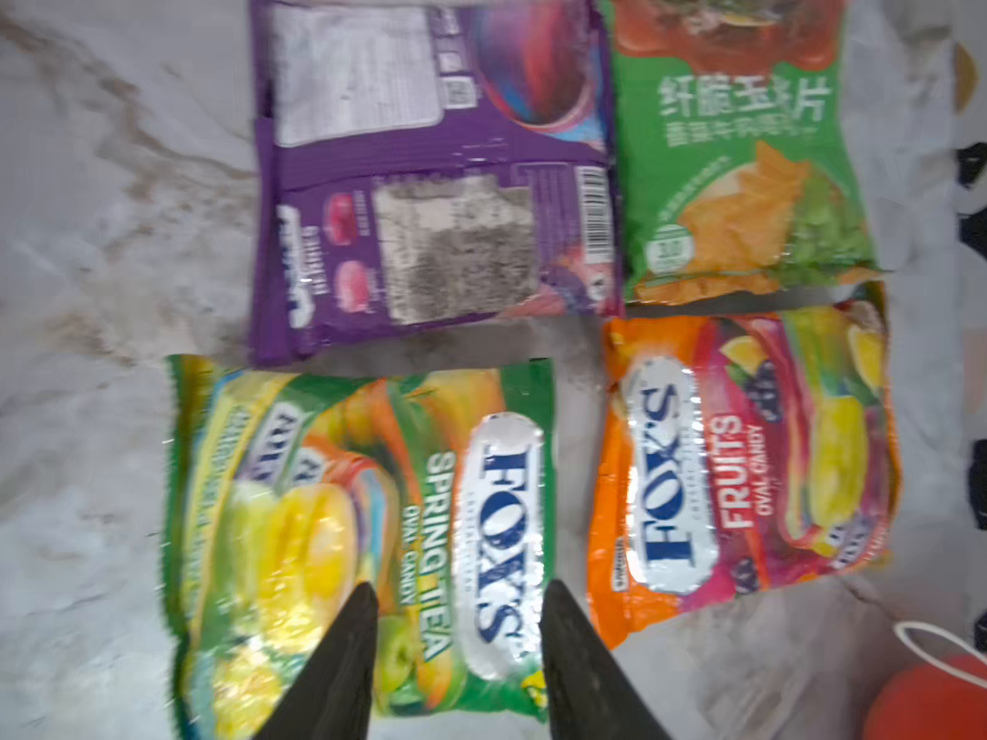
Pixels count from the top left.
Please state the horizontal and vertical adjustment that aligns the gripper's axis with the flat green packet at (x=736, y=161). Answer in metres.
0.119 m to the right; 0.082 m up
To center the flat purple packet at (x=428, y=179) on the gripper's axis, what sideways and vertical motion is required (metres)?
0.010 m to the left; 0.077 m up
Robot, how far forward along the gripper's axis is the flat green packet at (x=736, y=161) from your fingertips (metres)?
Approx. 0.130 m
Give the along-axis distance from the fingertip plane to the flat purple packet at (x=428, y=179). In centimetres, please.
Approx. 10.8 cm
